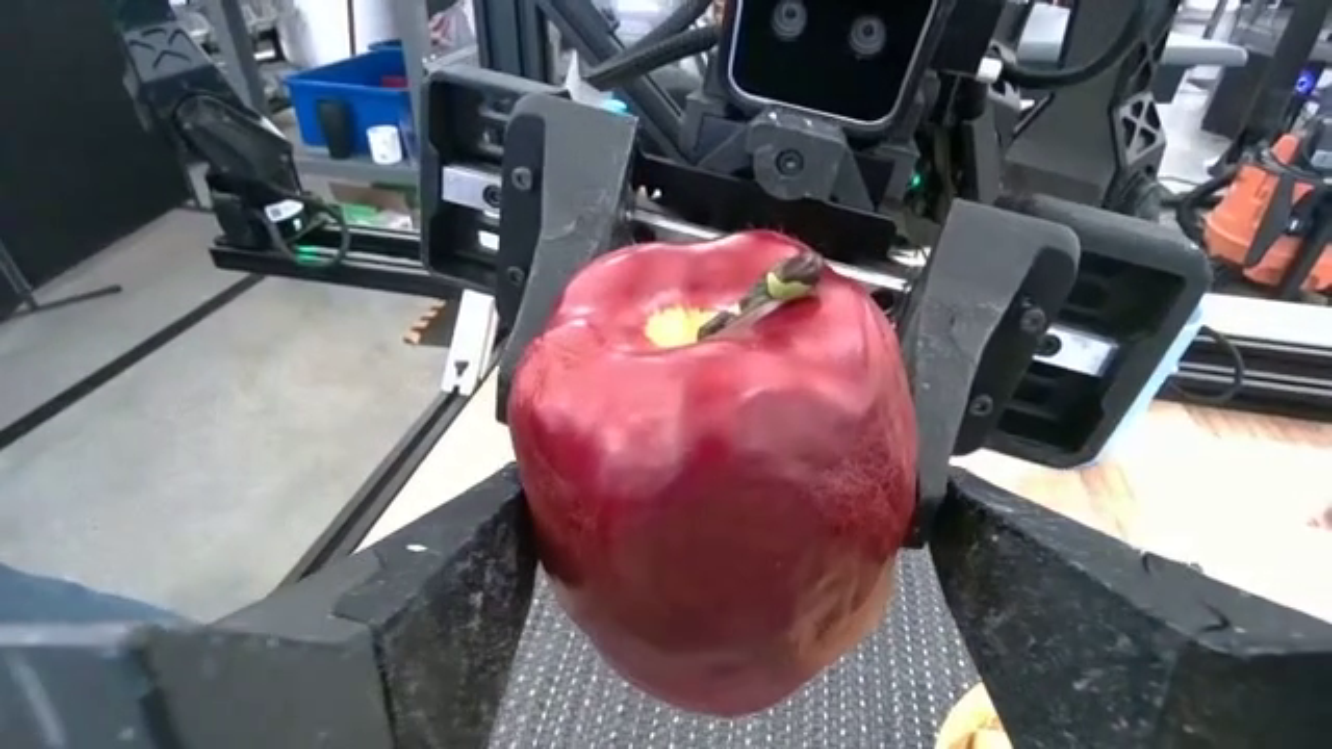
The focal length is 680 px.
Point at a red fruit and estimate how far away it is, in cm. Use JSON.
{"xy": [714, 450], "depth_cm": 7.9}
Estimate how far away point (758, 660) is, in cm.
8.9
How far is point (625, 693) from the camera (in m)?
0.273
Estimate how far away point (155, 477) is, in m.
1.586
